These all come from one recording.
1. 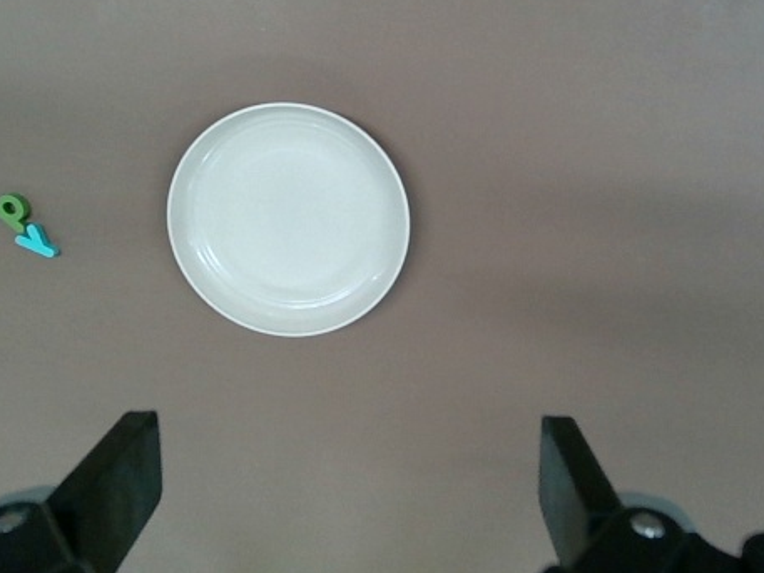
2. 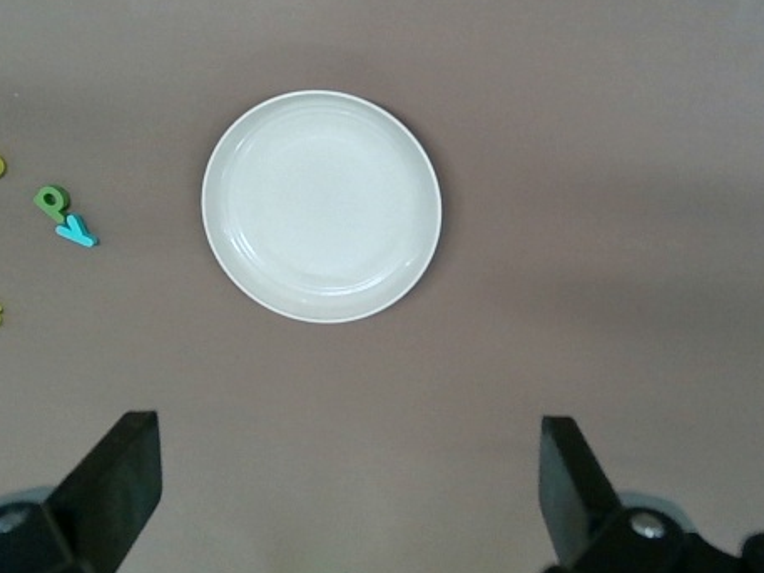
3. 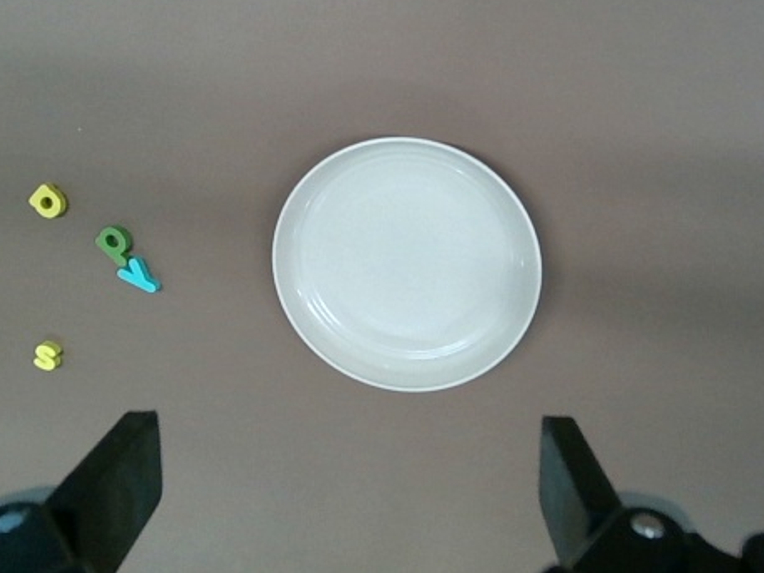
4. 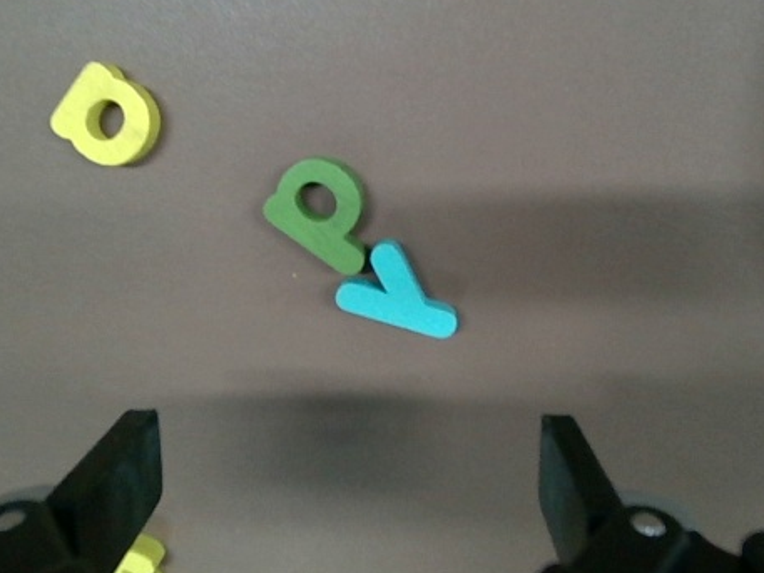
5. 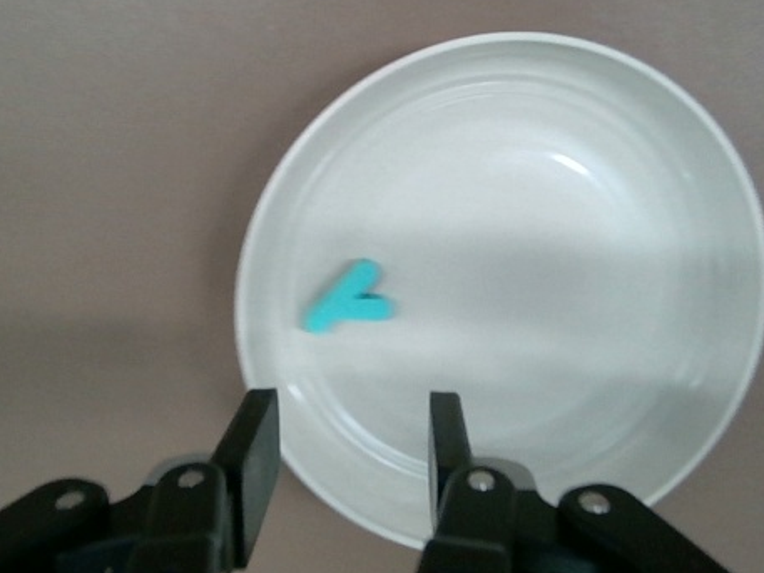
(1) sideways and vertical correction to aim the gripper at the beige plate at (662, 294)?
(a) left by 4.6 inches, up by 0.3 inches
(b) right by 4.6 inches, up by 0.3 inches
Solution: (b)
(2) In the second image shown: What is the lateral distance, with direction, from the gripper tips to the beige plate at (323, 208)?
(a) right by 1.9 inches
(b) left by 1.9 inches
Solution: (b)
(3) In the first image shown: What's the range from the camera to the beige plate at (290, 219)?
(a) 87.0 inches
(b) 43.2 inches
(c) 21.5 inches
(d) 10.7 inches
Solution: (c)
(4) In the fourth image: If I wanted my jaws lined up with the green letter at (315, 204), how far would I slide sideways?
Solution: Left by 0.5 inches
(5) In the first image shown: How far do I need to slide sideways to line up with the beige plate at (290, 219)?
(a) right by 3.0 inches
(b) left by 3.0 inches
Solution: (b)
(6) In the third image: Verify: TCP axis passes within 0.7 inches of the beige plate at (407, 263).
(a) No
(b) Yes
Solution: (a)
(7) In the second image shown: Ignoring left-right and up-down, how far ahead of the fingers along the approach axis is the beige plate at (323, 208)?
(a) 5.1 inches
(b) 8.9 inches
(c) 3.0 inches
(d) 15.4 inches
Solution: (d)
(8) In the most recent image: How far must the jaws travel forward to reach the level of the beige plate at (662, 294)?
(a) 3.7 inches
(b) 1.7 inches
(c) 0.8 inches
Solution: (a)
